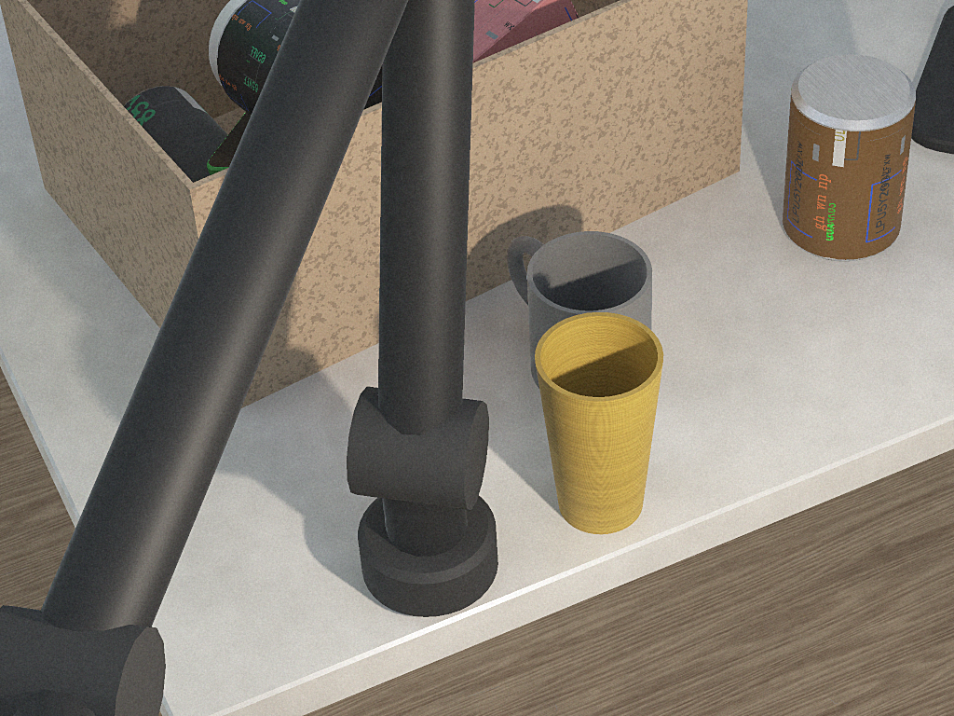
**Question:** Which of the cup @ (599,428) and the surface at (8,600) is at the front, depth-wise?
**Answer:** The cup @ (599,428).

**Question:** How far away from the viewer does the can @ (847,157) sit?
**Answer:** 1.27 meters.

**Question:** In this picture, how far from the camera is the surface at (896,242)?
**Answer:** 1.34 meters.

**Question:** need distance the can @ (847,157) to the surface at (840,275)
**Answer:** 0.09 meters.

